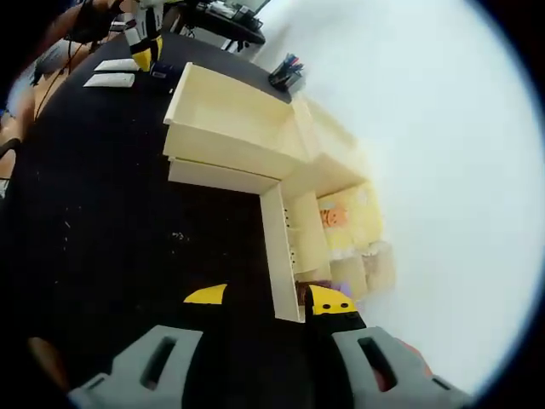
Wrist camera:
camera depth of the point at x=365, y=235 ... 269 mm
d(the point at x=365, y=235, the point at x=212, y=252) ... 241 mm
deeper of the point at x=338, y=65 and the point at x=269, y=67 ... the point at x=269, y=67
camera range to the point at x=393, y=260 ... 295 mm
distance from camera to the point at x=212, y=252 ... 230 mm
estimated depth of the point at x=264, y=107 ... 272 mm
